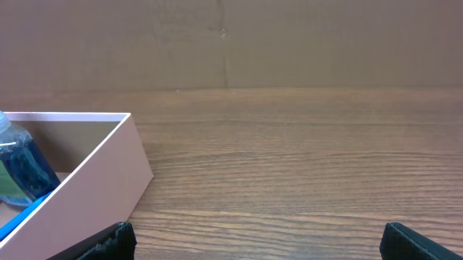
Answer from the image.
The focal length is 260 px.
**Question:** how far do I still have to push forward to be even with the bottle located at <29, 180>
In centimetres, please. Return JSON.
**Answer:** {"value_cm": 17.6}

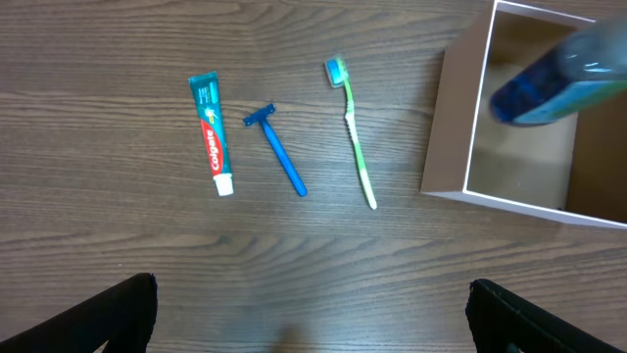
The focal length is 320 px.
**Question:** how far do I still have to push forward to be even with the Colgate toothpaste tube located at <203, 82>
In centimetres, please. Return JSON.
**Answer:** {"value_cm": 31.3}

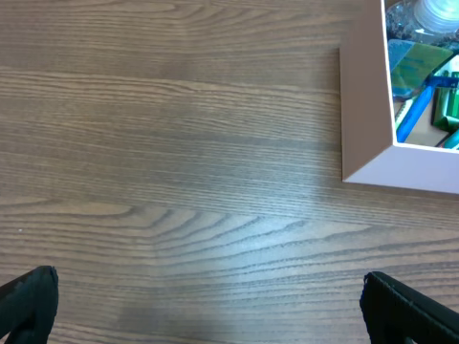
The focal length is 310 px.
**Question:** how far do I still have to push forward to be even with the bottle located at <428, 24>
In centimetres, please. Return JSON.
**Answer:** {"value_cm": 22.1}

